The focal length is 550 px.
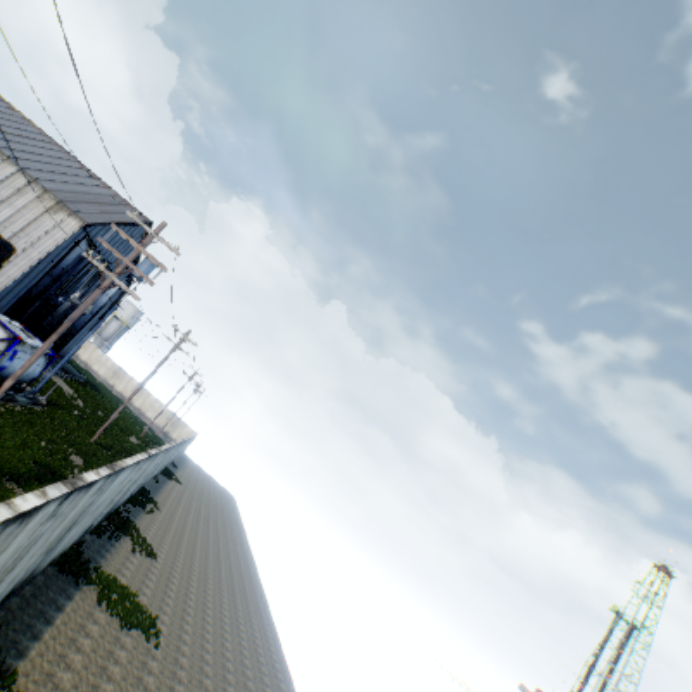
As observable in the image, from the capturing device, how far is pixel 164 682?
630 inches

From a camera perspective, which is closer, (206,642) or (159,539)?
(206,642)

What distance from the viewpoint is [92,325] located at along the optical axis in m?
62.9

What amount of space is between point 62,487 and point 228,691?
1410 centimetres

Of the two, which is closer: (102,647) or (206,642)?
(102,647)

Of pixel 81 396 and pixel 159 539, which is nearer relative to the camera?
pixel 159 539

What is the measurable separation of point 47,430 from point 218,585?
12331 mm

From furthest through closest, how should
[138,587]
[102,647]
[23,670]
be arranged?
[138,587], [102,647], [23,670]

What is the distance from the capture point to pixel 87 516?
14.8 meters

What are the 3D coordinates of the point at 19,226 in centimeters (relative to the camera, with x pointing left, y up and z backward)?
(2545, 935, -3971)

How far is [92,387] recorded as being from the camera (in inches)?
2569

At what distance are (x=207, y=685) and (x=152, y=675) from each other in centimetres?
307

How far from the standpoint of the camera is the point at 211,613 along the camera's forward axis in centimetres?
2521

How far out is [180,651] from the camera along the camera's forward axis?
1876 cm

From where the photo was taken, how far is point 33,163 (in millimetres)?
43796

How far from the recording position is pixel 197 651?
20.0 metres

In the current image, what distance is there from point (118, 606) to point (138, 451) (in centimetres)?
3440

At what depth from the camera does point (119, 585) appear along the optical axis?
18.0m

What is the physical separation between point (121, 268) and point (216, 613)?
16.8 metres

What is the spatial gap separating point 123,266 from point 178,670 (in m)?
12.3

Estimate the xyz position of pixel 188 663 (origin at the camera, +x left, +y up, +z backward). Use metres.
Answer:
(5.08, -9.89, -18.51)

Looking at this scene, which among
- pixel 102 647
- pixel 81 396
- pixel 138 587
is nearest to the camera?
pixel 102 647

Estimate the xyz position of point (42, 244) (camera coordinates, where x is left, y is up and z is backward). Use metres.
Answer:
(23.67, 8.01, -40.00)
